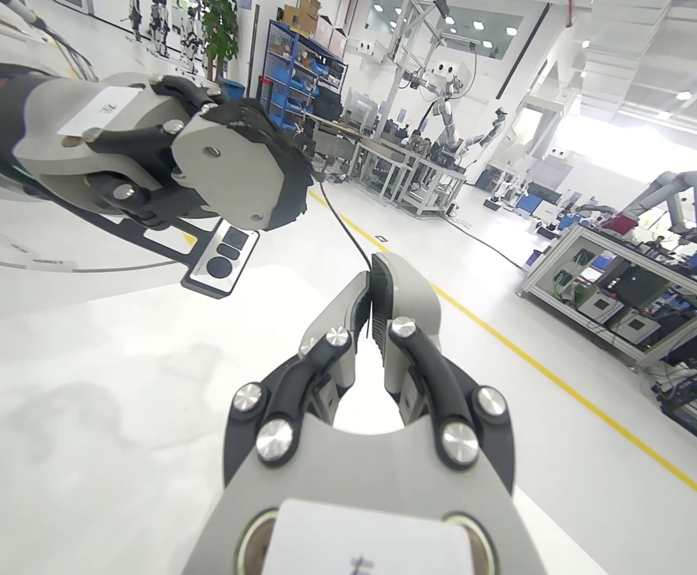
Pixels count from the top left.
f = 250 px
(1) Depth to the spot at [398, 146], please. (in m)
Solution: 3.851 metres
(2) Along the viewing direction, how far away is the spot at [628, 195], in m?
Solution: 4.406 metres
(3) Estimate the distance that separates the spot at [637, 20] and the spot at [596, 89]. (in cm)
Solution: 170.1 centimetres
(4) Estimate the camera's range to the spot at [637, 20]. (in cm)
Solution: 311.7 centimetres
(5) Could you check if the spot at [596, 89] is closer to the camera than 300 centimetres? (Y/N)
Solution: N
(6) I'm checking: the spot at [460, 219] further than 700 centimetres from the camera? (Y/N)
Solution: N
